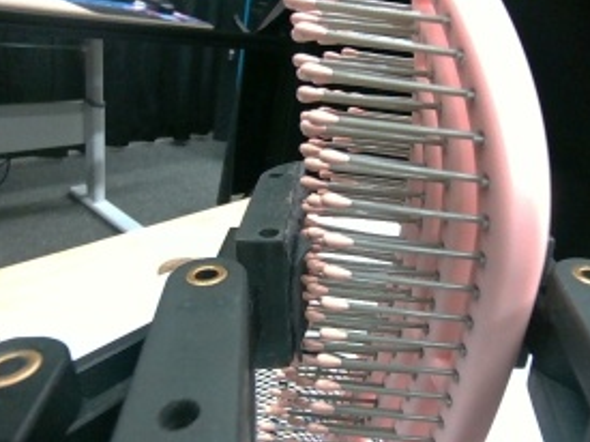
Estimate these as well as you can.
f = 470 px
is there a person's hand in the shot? No, no hand visible.
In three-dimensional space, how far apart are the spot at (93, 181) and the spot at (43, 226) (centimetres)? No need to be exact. ~22 cm
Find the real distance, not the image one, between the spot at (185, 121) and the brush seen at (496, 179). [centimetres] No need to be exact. ~252 cm
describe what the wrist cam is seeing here A black gripper is holding a pink hairbrush with metal bristles above a light wooden table, with another desk and dark curtains in the background.
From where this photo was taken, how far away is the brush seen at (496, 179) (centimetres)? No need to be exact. ~7 cm
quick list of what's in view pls Pink brush, black gripper fingers, wooden tabletop, metal table leg, grey carpet, black curtains.
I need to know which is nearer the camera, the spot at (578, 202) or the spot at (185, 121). the spot at (578, 202)
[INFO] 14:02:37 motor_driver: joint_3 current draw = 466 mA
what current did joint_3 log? Joint_3 logged a current draw of 466 mA.
